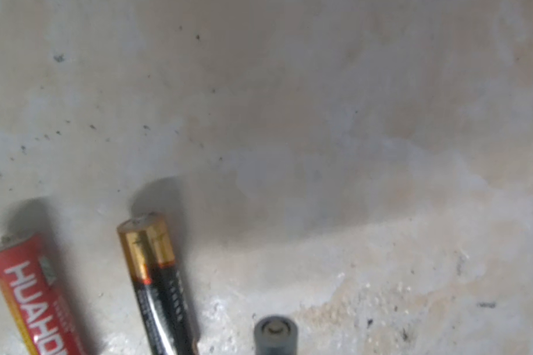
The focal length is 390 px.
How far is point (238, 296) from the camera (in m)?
0.132
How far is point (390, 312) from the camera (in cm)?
14.2
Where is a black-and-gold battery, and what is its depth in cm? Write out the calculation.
Location: (145, 235)
Edge pixels: (138, 304), (184, 292)
Span in pixels = sqrt((184 - 138)**2 + (304 - 292)**2) = 48 px
Physical span ~ 1.3 cm
Distance = focal length * physical span / span in pixels = 390 * 1.3 / 48 = 10.6 cm
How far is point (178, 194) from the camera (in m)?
0.122
